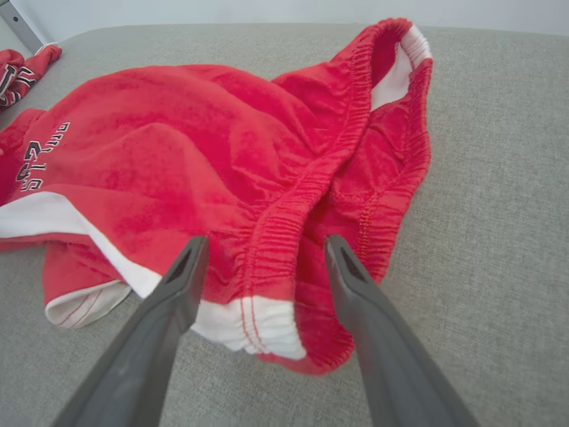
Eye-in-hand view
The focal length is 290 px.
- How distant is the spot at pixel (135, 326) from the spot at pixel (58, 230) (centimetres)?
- 11.3 cm
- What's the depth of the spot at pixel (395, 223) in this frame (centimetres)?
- 12.7 cm
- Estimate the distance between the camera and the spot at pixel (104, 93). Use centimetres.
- 20.3 cm
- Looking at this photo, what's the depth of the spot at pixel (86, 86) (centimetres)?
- 20.8 cm
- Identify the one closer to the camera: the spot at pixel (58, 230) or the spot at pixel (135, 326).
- the spot at pixel (135, 326)
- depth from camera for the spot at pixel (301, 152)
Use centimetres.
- 16.0 cm
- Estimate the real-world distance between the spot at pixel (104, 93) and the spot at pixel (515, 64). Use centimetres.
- 30.0 cm
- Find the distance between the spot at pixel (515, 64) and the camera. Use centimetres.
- 21.0 cm
